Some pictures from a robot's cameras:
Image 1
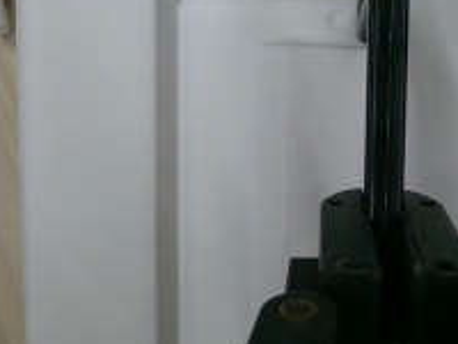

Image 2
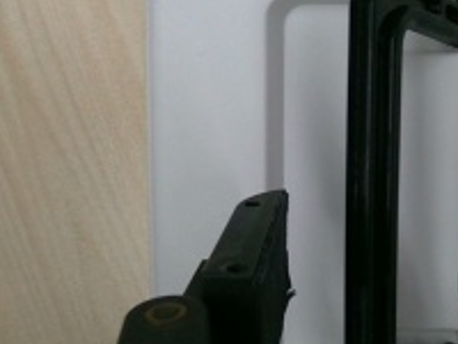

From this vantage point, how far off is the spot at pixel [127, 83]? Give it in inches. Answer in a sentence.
In camera coordinates, the spot at pixel [127, 83] has a depth of 6.9 inches.
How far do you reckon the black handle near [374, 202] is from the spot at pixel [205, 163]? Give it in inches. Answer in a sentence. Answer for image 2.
The segment joining the black handle near [374, 202] and the spot at pixel [205, 163] has a length of 2.7 inches.
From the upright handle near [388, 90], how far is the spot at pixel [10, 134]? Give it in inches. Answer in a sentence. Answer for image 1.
Measured in 3D, the distance from the upright handle near [388, 90] to the spot at pixel [10, 134] is 9.7 inches.
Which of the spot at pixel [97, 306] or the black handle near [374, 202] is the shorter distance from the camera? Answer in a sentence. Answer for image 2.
Of the spot at pixel [97, 306] and the black handle near [374, 202], the camera is closer to the black handle near [374, 202].
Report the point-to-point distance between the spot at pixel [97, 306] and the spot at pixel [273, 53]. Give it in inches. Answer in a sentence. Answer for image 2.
From the spot at pixel [97, 306] to the spot at pixel [273, 53] it is 4.2 inches.
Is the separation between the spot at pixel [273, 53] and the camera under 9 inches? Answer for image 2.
Yes
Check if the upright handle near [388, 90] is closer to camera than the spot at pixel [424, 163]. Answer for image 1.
Yes
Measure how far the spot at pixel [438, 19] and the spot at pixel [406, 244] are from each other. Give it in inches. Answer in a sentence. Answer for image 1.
The direct distance between the spot at pixel [438, 19] and the spot at pixel [406, 244] works out to 4.0 inches.
